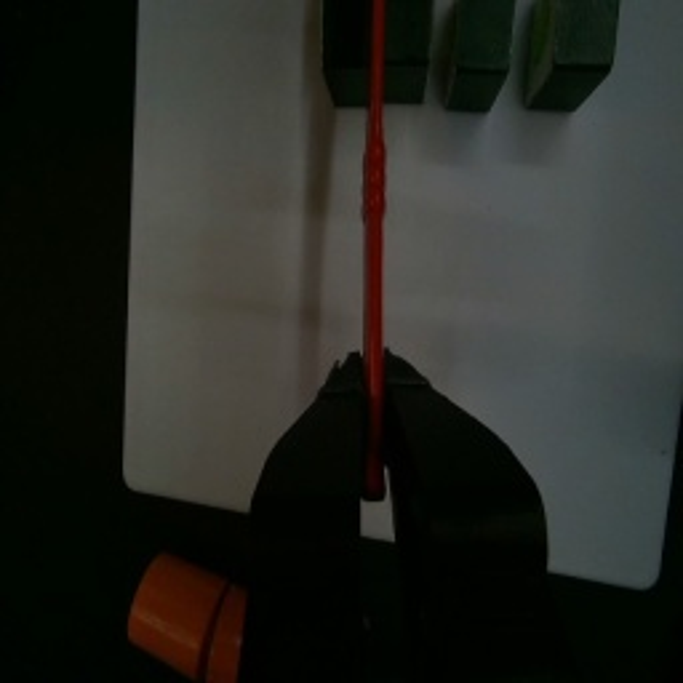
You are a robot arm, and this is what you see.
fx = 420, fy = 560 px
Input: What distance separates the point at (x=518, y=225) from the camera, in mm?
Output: 186
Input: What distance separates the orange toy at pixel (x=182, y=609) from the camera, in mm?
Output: 190
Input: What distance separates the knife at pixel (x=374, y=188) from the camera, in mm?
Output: 111
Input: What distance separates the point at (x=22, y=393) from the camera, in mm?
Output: 223
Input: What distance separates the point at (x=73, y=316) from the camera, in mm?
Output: 215
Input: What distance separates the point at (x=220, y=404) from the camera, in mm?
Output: 207
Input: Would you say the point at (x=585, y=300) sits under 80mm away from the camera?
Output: no
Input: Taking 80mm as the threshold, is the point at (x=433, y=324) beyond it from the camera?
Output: yes
